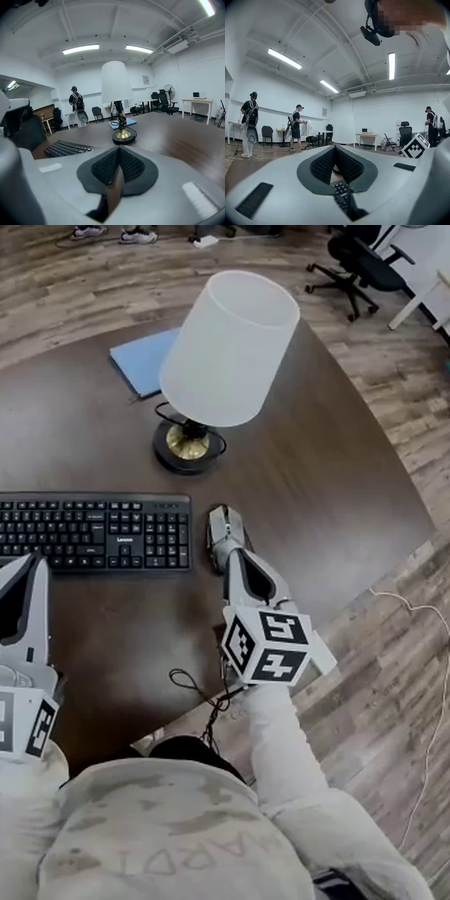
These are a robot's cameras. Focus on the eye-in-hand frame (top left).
I'd like to know how much farther pixel (93, 116) is than the keyboard at (66, 148) from where the camera is. Report lengths in millimetres. Answer in JSON.

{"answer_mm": 3466}

Does pixel (134, 139) appear deeper in the image than pixel (89, 94)? Answer in JSON.

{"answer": false}

Need the closer of pixel (171, 111) and pixel (68, 137) to the camera. Answer in JSON.

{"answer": "pixel (68, 137)"}

